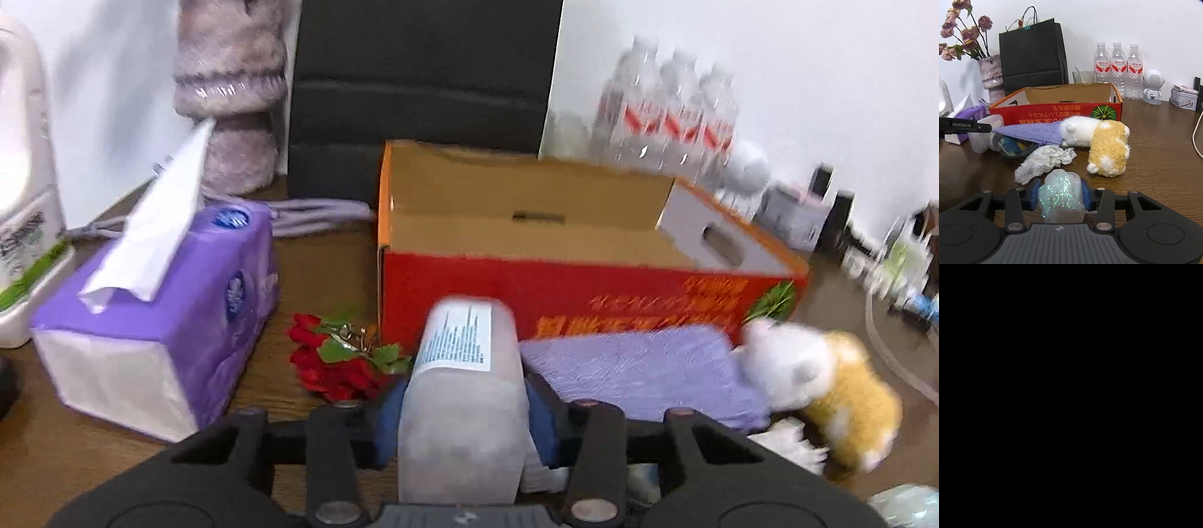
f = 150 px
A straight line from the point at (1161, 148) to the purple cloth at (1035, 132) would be twenty-six centimetres long.
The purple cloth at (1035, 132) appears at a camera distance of twenty-eight centimetres.
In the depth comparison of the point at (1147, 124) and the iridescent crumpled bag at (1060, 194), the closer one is the iridescent crumpled bag at (1060, 194).
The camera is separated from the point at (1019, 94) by fifty centimetres.
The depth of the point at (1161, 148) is twenty-seven centimetres.
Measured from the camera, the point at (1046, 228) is five centimetres away.
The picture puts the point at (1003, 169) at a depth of twenty-five centimetres.
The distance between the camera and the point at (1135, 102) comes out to fifty-three centimetres.
